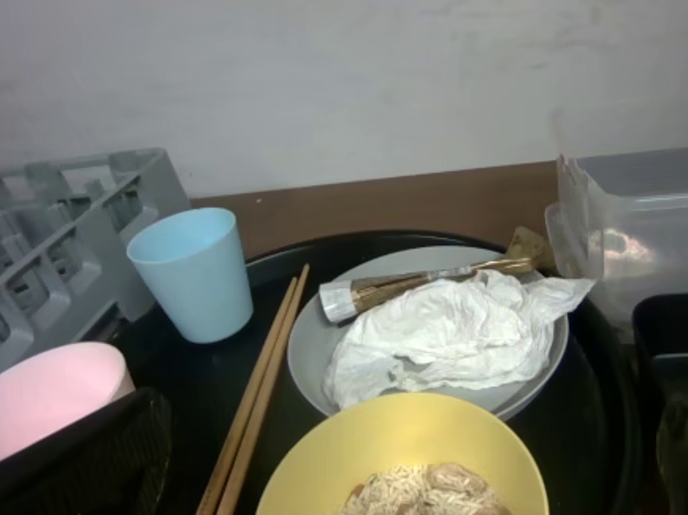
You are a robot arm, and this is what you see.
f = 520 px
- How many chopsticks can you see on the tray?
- Two chopsticks.
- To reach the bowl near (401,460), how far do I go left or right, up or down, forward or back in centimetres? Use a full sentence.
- Reaching the bowl near (401,460) means the fingers travel 0.5 cm left, 13.0 cm down and 10.3 cm forward.
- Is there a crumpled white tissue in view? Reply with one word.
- Yes
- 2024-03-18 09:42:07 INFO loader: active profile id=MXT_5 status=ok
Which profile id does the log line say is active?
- The active profile id is MXT_5.
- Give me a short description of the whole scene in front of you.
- A round black tray sits on a brown surface against a pale wall, holding tableware in several colours and what look like the leftovers of a meal. A grey plastic rack stands on the left and a clear plastic container is on the right.
